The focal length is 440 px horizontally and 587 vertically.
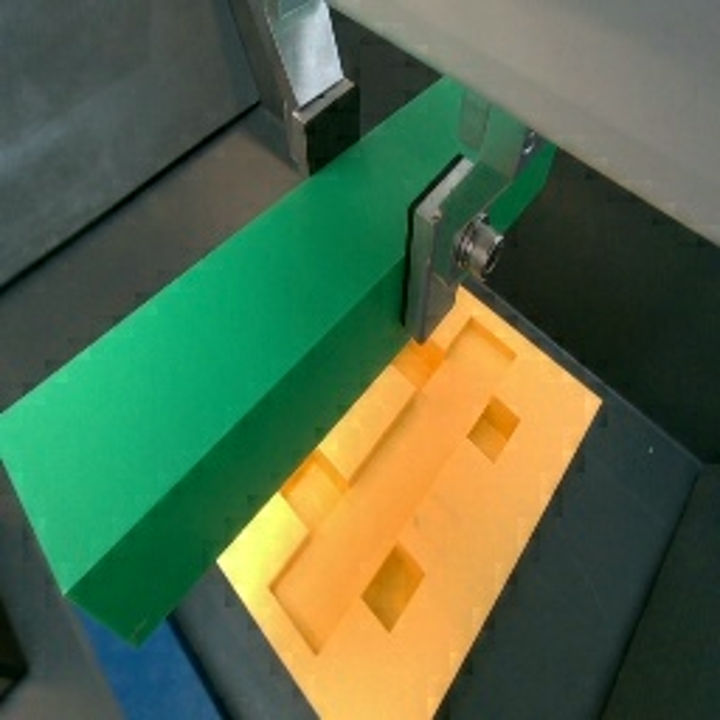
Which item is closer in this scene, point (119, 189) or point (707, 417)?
point (707, 417)

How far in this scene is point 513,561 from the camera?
9.96 inches

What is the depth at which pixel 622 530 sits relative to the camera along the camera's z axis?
1.031ft

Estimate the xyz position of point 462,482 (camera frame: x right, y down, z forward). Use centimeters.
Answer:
(6.9, 5.8, 27.5)

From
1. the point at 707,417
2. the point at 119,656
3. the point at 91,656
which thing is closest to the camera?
the point at 119,656

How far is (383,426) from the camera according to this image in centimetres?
29.3

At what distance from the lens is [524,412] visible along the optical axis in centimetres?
29.6

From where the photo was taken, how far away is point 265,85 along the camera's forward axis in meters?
0.524

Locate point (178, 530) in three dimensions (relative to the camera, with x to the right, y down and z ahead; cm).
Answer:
(-3.8, 2.8, 9.5)

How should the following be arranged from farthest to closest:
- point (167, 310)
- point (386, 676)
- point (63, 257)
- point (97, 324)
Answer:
point (63, 257) > point (97, 324) > point (386, 676) > point (167, 310)

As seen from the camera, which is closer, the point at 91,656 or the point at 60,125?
the point at 91,656

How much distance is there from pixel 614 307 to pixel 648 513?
11.7 centimetres

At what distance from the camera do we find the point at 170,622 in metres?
0.268

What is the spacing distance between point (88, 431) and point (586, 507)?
33.2 centimetres

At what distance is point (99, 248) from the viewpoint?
0.446 m

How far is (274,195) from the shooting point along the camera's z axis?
1.564ft

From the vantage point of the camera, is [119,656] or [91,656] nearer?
[119,656]

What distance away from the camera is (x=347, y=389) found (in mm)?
126

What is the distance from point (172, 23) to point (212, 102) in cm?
7.2

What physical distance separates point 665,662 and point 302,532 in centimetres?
22.0

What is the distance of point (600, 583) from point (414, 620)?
5.83 inches

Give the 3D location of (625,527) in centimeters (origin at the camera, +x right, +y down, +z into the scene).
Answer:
(19.8, 9.1, 31.5)

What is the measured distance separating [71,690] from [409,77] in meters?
0.428
